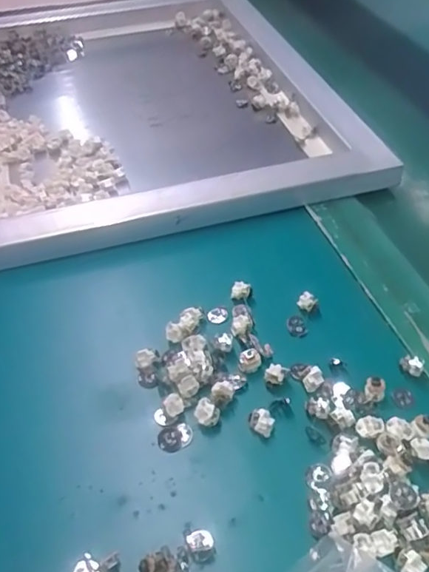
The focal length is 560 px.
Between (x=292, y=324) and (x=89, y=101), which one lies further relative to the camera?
(x=89, y=101)

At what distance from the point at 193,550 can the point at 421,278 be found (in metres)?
0.270

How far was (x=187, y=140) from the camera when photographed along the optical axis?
2.012ft

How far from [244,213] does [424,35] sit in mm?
455

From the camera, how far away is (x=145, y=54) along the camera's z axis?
31.58 inches

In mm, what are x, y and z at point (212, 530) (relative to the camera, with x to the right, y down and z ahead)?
(-1, 139, 315)

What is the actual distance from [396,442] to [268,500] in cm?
8.4

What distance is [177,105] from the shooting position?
0.661 metres

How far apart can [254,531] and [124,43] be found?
722 mm

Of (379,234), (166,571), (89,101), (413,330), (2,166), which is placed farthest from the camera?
(89,101)

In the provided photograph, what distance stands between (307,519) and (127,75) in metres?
0.608

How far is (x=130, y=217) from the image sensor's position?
48.1 cm

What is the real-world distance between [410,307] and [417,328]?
0.064ft

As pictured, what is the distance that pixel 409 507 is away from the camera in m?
0.307

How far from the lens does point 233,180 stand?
50.6 cm

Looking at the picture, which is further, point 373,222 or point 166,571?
point 373,222

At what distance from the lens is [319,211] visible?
51.3 centimetres

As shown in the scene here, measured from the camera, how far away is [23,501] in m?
0.331

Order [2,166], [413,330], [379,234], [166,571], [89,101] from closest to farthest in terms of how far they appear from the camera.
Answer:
[166,571], [413,330], [379,234], [2,166], [89,101]

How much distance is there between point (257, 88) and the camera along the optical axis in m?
0.677

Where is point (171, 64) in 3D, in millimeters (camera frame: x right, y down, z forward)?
(-57, -298, 760)

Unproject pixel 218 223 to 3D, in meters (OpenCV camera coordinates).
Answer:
(0.004, -0.056, 0.499)

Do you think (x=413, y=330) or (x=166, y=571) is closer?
(x=166, y=571)
